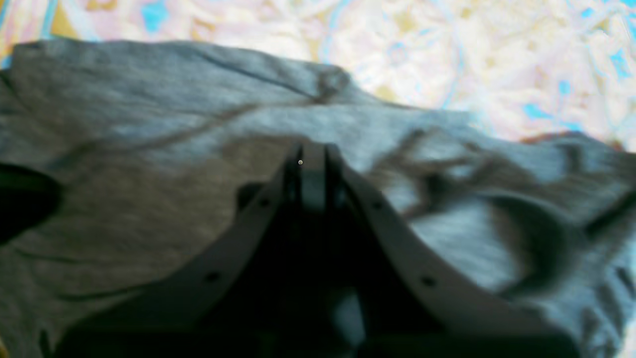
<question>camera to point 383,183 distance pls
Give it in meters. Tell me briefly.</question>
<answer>Roughly 0.141 meters.</answer>
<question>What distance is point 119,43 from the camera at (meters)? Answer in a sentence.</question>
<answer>It's 0.128 meters away.</answer>
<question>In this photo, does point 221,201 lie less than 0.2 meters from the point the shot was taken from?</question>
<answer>Yep.</answer>
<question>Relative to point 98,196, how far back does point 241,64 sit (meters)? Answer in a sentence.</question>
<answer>Point 241,64 is farther by 0.024 meters.</answer>
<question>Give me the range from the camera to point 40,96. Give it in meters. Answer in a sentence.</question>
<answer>I'd estimate 0.111 meters.</answer>
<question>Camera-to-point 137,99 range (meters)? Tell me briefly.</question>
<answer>Estimated at 0.122 meters.</answer>
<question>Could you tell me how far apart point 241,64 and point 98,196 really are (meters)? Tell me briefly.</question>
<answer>Looks like 0.089 meters.</answer>
